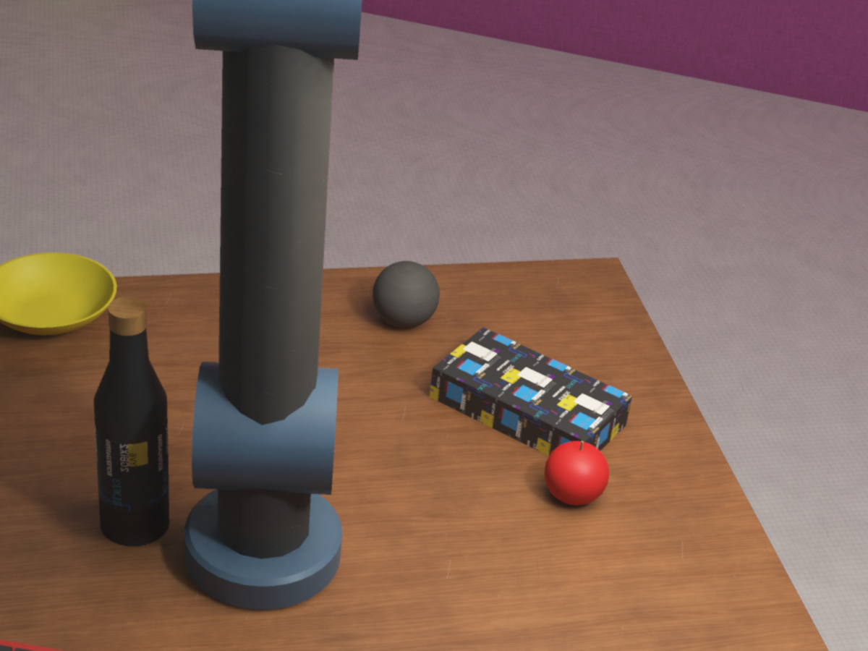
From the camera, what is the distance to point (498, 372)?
1.519 meters

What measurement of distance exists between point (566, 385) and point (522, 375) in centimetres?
4.4

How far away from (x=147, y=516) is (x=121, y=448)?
0.262ft

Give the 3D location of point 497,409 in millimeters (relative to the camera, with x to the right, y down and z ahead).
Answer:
(61, 81, 1490)

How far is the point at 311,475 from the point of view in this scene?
1218 mm

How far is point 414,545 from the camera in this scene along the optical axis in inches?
53.68

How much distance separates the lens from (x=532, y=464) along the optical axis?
4.814 feet

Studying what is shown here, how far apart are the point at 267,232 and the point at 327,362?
1.543 ft

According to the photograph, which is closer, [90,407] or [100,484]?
[100,484]

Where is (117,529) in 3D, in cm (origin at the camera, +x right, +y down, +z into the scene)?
(-27.2, 17.5, 132.3)

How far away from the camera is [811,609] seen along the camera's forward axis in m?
2.349

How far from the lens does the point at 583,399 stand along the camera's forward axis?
149.4cm

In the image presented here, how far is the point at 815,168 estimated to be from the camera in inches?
138.21

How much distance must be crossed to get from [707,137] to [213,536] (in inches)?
98.79

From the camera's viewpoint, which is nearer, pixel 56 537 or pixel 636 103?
pixel 56 537

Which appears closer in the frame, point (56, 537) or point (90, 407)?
point (56, 537)

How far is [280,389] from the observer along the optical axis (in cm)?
118.9
